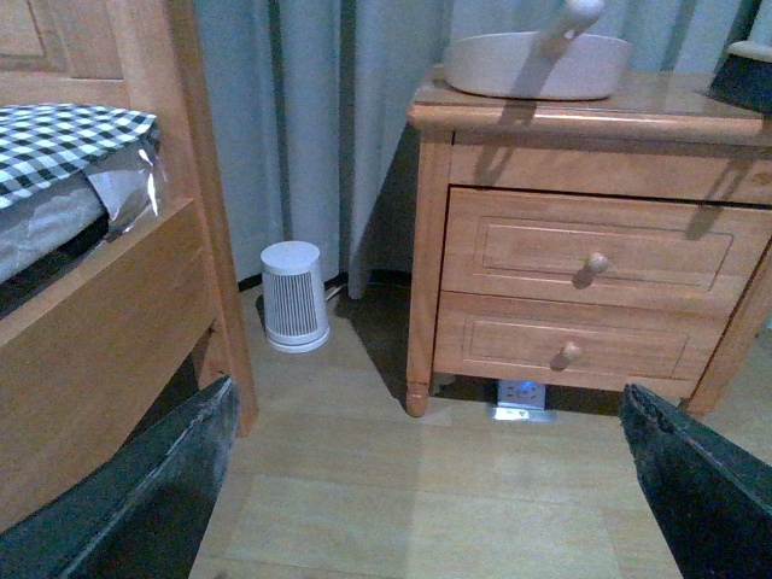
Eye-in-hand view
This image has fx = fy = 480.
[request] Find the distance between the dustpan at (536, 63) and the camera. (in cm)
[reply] From where the picture was taken, the dustpan at (536, 63) is about 52 cm away.
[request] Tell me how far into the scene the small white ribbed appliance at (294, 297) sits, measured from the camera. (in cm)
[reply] From the viewpoint of this photo, the small white ribbed appliance at (294, 297) is 92 cm away.
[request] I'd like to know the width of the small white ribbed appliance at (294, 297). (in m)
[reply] A grasp on the small white ribbed appliance at (294, 297) requires a jaw opening of about 0.12 m.
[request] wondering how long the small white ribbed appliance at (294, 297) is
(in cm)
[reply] The longest side of the small white ribbed appliance at (294, 297) is approximately 22 cm.
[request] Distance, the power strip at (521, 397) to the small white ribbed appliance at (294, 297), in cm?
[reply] The Euclidean distance from the power strip at (521, 397) to the small white ribbed appliance at (294, 297) measures 45 cm.
